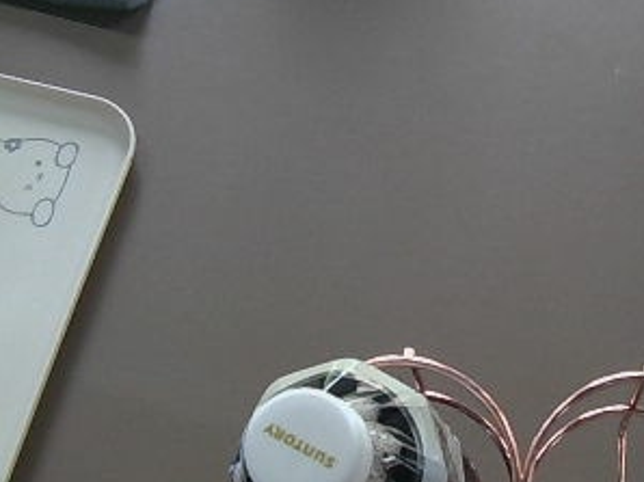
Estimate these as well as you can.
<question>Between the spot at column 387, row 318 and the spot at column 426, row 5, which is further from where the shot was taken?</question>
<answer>the spot at column 426, row 5</answer>
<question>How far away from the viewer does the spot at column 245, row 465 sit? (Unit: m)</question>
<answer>about 0.316m</answer>
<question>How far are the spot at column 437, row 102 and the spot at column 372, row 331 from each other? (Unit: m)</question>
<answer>about 0.170m</answer>
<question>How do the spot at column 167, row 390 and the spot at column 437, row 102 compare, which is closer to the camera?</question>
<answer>the spot at column 167, row 390</answer>
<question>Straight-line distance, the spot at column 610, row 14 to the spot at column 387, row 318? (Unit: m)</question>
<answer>about 0.284m</answer>
